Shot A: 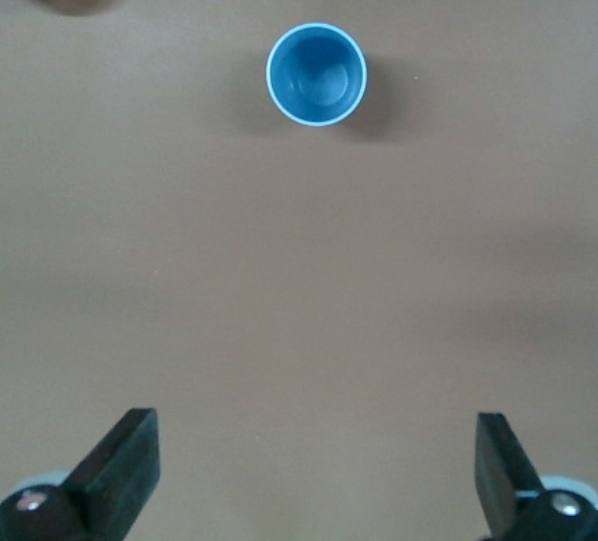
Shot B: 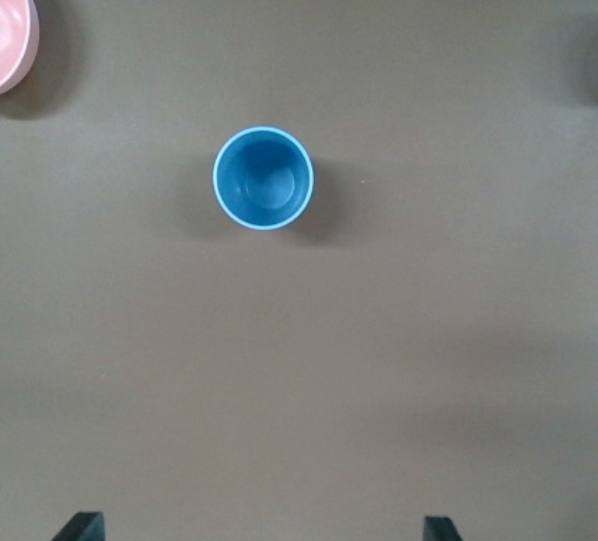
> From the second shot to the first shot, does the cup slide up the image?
Yes.
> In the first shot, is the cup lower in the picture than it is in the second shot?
No.
